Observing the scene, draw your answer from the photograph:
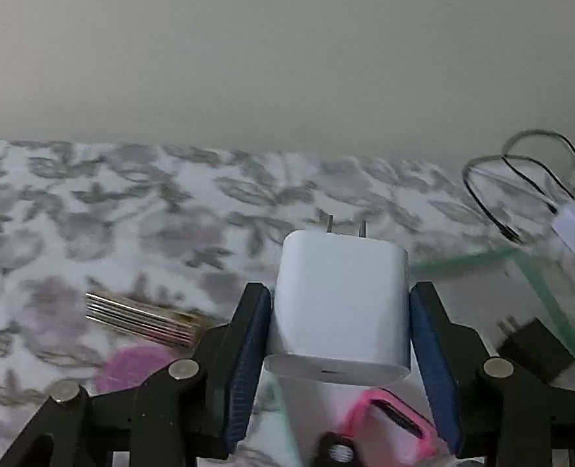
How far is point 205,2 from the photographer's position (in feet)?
1.09

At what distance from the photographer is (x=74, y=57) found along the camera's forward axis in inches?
14.04

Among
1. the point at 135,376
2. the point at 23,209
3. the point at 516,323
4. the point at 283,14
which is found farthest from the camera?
the point at 283,14

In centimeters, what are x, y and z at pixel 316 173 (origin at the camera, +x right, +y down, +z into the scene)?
(2.9, -6.0, 39.7)

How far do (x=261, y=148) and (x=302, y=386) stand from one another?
11.27 inches

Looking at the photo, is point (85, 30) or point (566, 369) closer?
point (566, 369)

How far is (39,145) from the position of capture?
0.38 m

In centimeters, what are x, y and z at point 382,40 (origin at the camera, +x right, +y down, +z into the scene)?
(9.5, -19.8, 37.1)

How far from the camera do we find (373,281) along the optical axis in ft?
0.38

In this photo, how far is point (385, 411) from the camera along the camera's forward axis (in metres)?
0.23

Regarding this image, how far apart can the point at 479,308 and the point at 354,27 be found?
290 millimetres

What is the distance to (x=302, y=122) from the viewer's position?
43.3 cm

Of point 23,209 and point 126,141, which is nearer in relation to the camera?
point 23,209

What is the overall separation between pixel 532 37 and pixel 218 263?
0.42m

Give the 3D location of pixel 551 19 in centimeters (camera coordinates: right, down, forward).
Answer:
(30.3, -24.4, 34.3)

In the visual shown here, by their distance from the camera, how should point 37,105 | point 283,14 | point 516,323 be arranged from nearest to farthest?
point 516,323
point 283,14
point 37,105

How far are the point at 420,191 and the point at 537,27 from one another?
24.6 cm

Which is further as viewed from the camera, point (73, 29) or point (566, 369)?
point (73, 29)

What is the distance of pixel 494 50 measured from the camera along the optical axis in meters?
0.38

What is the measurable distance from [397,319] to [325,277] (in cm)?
2.4

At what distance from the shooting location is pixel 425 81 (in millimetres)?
405

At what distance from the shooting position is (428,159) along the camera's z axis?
0.48 metres
